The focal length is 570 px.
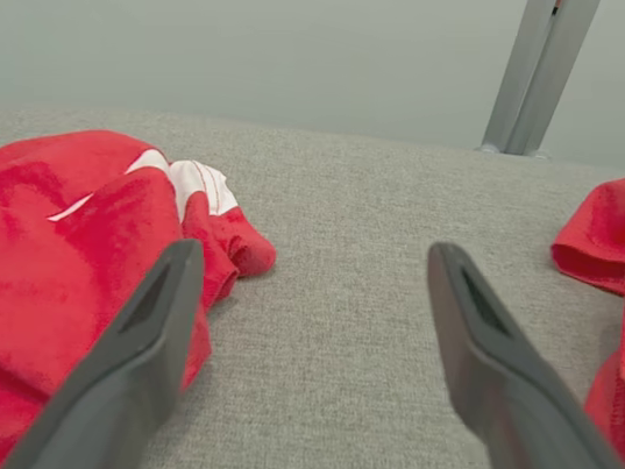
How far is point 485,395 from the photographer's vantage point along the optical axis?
8.0cm

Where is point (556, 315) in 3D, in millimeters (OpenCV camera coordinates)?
(106, 35, 249)

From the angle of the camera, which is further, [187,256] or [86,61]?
[86,61]

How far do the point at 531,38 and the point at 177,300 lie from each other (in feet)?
2.139

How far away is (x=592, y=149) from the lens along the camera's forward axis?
711 mm

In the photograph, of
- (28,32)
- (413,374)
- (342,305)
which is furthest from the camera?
(28,32)

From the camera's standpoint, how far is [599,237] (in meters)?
0.271

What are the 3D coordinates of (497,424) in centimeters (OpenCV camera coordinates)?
(2.5, 2.5, 7.6)

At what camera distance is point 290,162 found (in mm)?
343

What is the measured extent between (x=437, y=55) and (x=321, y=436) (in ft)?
1.811

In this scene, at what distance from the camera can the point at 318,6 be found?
617 mm

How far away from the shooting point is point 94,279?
0.646ft

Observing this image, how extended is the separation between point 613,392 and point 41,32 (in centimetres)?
66.8

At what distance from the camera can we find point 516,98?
2.222 feet

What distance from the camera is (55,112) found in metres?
0.381

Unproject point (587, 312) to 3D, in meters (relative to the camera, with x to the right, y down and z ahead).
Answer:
(0.121, 0.034, 0.253)

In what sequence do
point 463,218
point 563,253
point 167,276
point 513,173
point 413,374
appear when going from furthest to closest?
point 513,173, point 463,218, point 563,253, point 413,374, point 167,276

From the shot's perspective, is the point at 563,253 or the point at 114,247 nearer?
the point at 114,247

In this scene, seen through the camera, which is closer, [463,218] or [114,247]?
[114,247]

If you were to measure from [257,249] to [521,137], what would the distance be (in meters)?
0.560

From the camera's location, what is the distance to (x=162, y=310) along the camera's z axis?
8.5 centimetres

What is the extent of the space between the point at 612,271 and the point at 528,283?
3.9cm

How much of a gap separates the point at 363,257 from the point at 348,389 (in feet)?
0.253
